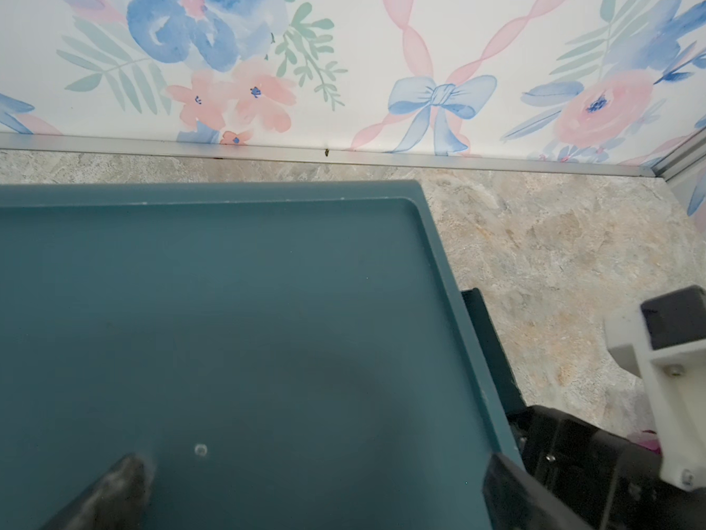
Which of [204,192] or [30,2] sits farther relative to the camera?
[30,2]

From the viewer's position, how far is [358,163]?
0.474m

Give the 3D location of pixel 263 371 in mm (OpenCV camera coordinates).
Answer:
(-30, 33, 113)

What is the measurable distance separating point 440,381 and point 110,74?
1.367 feet

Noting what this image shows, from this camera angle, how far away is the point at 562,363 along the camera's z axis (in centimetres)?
42.1

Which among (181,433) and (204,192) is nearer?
(181,433)

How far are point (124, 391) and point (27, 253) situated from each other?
2.25 inches

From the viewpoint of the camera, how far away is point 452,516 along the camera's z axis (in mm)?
111

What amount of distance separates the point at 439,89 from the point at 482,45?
0.060 metres

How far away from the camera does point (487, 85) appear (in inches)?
18.45

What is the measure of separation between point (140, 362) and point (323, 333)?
0.059 meters

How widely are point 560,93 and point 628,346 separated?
1.353 ft

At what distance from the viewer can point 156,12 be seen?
0.309 m

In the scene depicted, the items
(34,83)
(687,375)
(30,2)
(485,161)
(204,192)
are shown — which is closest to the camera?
(204,192)

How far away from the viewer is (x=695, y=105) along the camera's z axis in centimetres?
58.6

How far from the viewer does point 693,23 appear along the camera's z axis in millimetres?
463

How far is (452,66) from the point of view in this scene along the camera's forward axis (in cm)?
43.3

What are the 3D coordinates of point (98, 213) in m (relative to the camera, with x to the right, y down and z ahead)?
(-0.093, -0.018, 0.120)

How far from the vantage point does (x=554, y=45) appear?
0.444 metres

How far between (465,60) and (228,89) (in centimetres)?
27.6

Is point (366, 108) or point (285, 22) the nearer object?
point (285, 22)

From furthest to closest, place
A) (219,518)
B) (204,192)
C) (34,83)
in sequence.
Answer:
(34,83) → (204,192) → (219,518)

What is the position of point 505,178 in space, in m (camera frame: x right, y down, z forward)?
(0.217, -0.116, 0.538)
